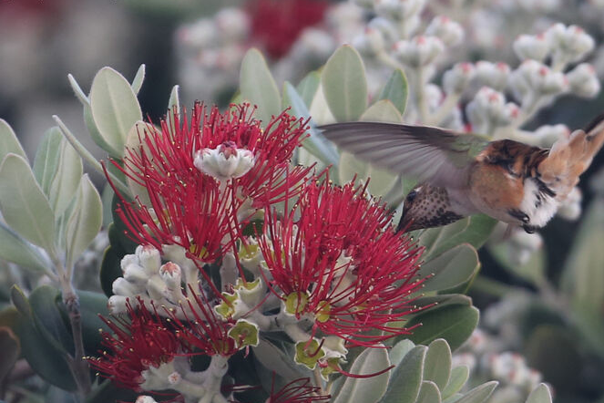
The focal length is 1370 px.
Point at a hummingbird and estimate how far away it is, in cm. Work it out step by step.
Location: (475, 170)
Opposite edges: (324, 135), (578, 176)
Size in the image = √((578 − 324)² + (176 − 135)²) = 257 px
Physical size ≈ 7.5 cm
Distance from the camera = focal length × physical size ÷ size in the image = 1370 × 7.5 ÷ 257 = 40.0 cm
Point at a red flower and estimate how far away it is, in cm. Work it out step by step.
Location: (209, 178)
Opposite edges: (126, 223), (304, 127)
Size in the image = √((304 − 126)² + (223 − 127)²) = 202 px
Physical size ≈ 4.9 cm
Distance from the camera = focal length × physical size ÷ size in the image = 1370 × 4.9 ÷ 202 = 33.2 cm
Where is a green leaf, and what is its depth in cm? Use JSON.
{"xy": [393, 397], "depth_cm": 33.2}
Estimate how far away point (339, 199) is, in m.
0.335
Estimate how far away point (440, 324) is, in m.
0.364
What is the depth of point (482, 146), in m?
0.412
